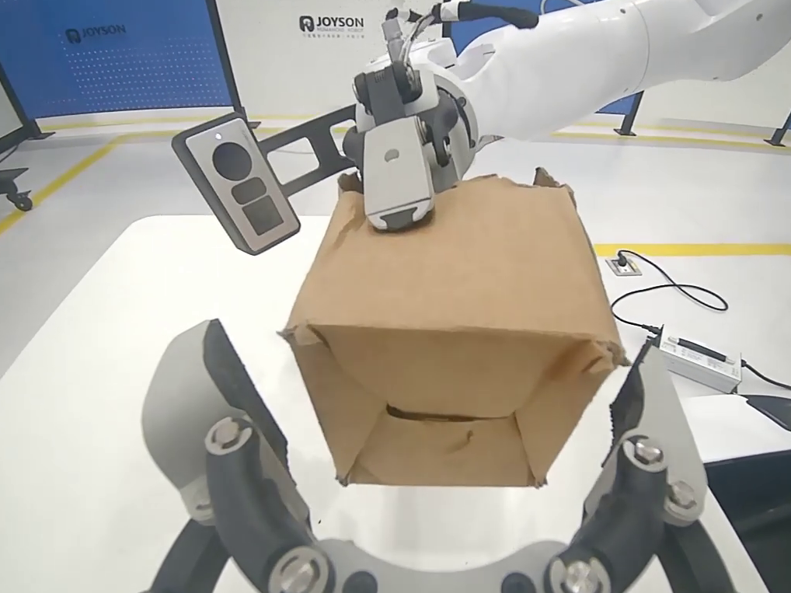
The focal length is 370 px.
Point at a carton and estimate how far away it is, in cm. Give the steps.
Location: (442, 300)
Opposite edges: (295, 358), (613, 319)
Size in the image = sqrt((613 - 295)**2 + (358 - 319)**2) = 320 px
Real size ~ 8.0 cm
Distance from the camera = focal length * real size / size in the image = 370 * 8.0 / 320 = 9.2 cm
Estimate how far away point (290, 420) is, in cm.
30.2
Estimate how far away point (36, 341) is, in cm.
33.4
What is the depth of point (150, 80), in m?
2.316
